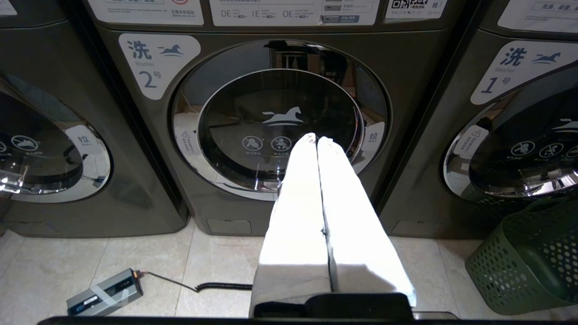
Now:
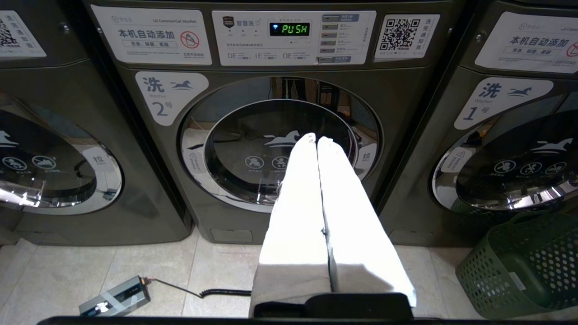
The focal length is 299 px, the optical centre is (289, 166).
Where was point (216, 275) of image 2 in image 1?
[213, 268]
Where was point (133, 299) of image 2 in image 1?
[125, 293]
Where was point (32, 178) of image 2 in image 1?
[14, 164]
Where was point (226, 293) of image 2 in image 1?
[222, 287]
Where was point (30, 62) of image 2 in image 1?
[1, 22]
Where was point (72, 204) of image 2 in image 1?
[56, 191]
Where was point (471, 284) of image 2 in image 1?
[483, 277]
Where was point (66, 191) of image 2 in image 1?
[49, 177]
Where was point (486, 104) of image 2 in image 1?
[508, 73]
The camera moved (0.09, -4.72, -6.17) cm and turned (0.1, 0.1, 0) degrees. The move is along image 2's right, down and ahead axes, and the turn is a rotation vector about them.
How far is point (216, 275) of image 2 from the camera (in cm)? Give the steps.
Same point in image 1: (213, 268)
Lens distortion: small
With the camera's turn undone = (213, 268) rotated by (-0.1, -0.1, 0) degrees = (212, 269)
Parallax in y = 269 - 275 = -6 px, too small to triangulate
Estimated depth ≈ 118.4 cm
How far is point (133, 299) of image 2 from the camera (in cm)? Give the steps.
Same point in image 1: (125, 293)
Lens distortion: small
With the camera's turn undone = (125, 293) rotated by (-0.1, -0.1, 0) degrees = (124, 294)
Parallax in x = 124 - 133 = -9 px, too small to triangulate
Estimated depth ≈ 107.5 cm
